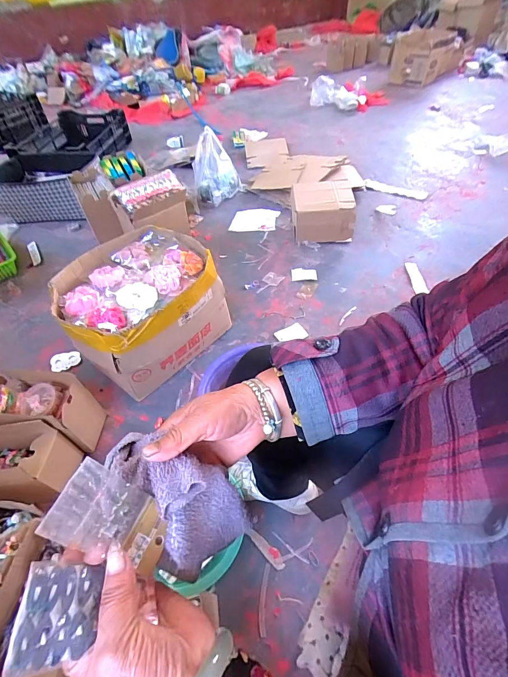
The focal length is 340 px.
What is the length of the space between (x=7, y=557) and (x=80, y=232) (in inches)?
53.77

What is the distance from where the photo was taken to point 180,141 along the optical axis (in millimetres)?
2258

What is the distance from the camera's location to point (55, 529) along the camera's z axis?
0.213 m

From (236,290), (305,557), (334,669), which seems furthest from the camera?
(236,290)

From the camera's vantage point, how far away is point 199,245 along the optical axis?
36.72 inches

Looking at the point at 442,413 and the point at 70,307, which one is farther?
the point at 70,307

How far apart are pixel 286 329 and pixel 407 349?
0.745 metres

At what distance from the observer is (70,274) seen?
896 mm

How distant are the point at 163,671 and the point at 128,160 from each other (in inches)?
68.48

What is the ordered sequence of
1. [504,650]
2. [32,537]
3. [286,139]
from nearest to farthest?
[504,650]
[32,537]
[286,139]

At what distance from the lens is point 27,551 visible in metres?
0.547

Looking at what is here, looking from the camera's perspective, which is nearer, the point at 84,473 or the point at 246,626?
the point at 84,473

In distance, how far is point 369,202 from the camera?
153.9 centimetres

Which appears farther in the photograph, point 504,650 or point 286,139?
point 286,139

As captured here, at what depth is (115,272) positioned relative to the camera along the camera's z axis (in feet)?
2.937

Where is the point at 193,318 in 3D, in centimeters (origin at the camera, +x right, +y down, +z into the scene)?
(-15.6, -5.1, 86.6)

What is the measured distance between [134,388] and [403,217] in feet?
4.272

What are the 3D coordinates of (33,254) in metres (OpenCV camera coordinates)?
(-0.939, -0.360, 1.446)

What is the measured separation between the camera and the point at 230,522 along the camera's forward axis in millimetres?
302

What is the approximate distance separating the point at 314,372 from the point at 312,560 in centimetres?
53.4

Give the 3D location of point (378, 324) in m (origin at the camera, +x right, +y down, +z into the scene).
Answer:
(0.129, -0.015, 0.349)

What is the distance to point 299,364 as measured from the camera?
324mm

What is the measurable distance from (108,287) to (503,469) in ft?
2.835
